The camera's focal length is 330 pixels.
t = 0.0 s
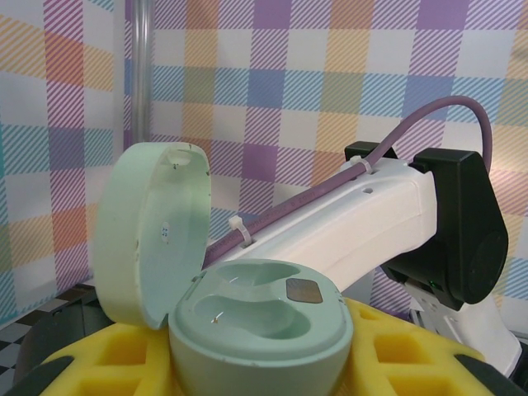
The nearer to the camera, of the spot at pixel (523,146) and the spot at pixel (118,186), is the spot at pixel (118,186).
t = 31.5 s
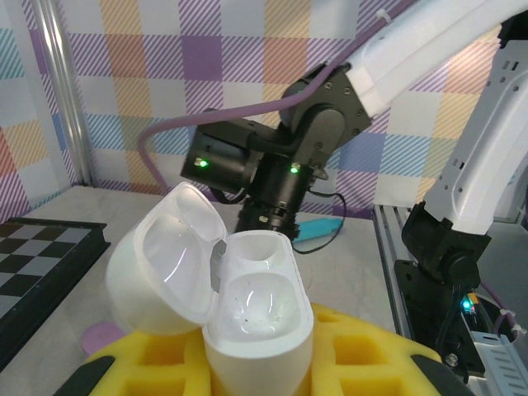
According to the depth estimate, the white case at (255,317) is 6.7 cm from the camera.
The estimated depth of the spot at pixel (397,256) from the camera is 56.4 cm.
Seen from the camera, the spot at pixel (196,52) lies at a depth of 68.0 cm.
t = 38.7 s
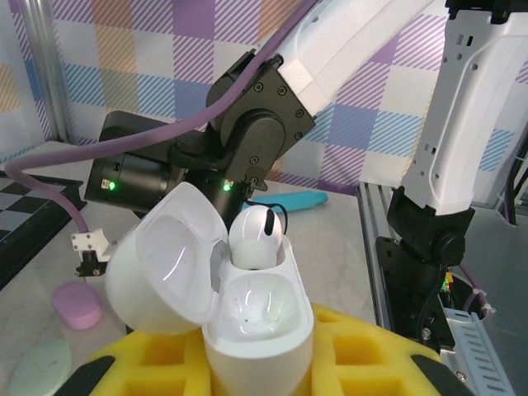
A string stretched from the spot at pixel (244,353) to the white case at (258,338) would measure 0.4 cm.
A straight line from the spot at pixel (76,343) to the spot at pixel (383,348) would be 36.8 cm long.
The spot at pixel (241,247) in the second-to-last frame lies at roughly 8.8 cm from the camera.
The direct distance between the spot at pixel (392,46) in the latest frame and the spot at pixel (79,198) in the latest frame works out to 61.6 cm.
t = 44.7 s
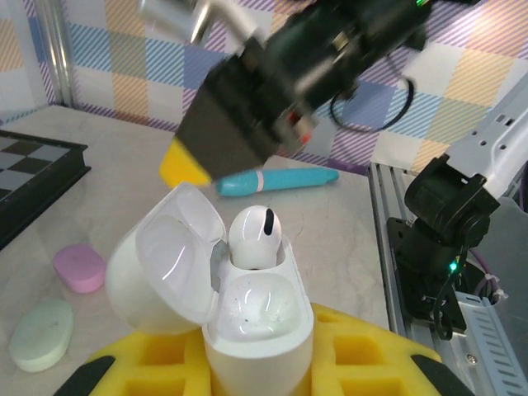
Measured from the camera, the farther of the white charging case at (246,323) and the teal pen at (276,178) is the teal pen.
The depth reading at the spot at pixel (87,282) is 32.6 cm.
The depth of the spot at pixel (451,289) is 41.0 cm.
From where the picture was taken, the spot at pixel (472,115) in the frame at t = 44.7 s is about 62.6 cm away.
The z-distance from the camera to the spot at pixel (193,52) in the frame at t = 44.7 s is 67.9 cm.
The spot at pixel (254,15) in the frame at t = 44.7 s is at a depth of 61.6 cm.
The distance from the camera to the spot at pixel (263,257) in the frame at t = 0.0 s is 16.6 cm.
